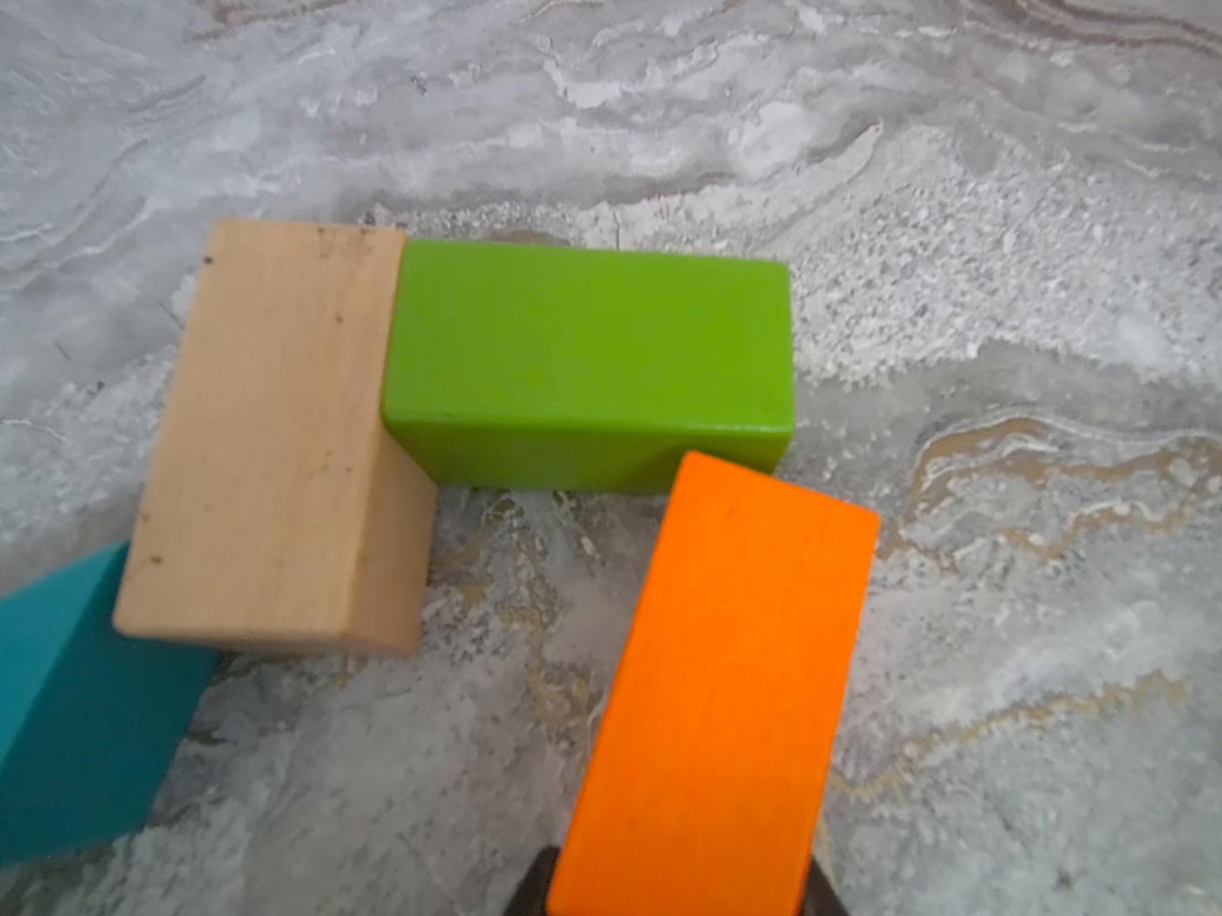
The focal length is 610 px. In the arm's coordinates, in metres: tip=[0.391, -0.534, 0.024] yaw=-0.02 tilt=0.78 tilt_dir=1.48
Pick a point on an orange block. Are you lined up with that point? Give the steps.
Orange block: pixel (720, 720)
Where the gripper would land if lowered straight down: (672, 866)
Error right in the image ≈ 0.004 m
Error up in the image ≈ 0.020 m
Image right, in the arm's axes = (cos(yaw), sin(yaw)) = (cos(-0.02), sin(-0.02)) = (1.000, -0.020)
Image up, in the arm's axes = (-sin(yaw), cos(yaw)) = (0.020, 1.000)
Move = error right × image right + error up × image up = 0.004 × (1.000, -0.020) + 0.020 × (0.020, 1.000) = (0.004, 0.020) m
New position = tip + move = (0.391, -0.534) + (0.004, 0.020) = (0.395, -0.514) m
Length of the move = √(0.004² + 0.020²) = 0.02040 m
Lined up (within 0.02 m)? 0.02040 ≥ 0.02, so no
